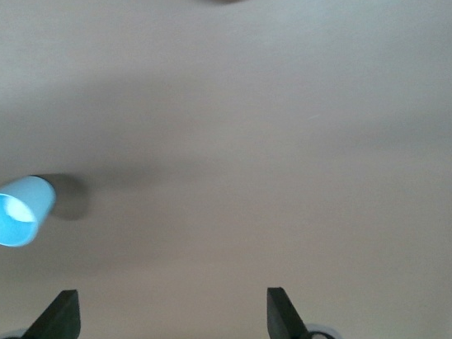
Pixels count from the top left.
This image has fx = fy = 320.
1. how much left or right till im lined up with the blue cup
0.241m to the left
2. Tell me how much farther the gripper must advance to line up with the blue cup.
0.270m
